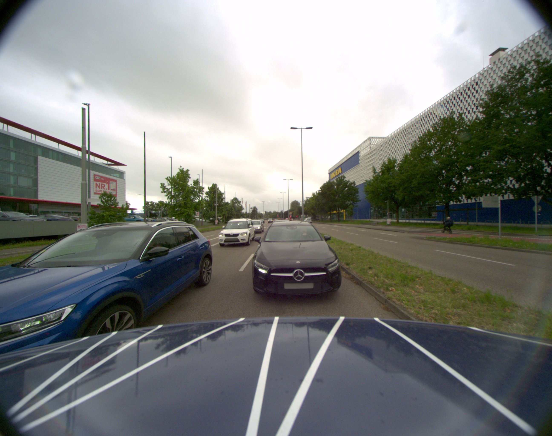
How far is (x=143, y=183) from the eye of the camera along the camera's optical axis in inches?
839

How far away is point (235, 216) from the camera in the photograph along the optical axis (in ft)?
205

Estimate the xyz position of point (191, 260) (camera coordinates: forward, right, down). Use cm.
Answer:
(397, -175, 83)

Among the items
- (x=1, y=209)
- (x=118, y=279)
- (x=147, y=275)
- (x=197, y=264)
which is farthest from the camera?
(x=1, y=209)

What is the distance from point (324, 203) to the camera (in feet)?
238

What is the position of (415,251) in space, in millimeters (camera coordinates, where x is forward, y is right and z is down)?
(9399, 6730, 1523)

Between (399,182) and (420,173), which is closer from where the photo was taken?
(420,173)

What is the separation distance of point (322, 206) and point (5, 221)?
67180 millimetres

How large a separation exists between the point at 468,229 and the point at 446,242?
42.2ft

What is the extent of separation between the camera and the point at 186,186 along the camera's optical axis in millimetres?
32058

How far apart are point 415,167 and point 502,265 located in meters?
28.0

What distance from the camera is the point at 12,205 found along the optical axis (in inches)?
2114

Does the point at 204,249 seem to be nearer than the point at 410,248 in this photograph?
Yes

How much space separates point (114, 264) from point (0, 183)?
3372 inches

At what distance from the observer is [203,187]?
34295 millimetres

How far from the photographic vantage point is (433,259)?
7.58 m

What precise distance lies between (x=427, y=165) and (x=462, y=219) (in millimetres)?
21624

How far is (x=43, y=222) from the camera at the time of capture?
1711 centimetres

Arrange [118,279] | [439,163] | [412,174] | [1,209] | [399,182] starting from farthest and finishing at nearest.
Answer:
1. [1,209]
2. [399,182]
3. [412,174]
4. [439,163]
5. [118,279]

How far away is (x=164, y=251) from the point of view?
3.50 metres

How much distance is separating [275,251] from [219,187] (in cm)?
4691

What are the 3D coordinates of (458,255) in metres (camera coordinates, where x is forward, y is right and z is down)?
(8.52, 7.99, 1.54)

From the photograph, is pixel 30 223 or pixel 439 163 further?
pixel 439 163
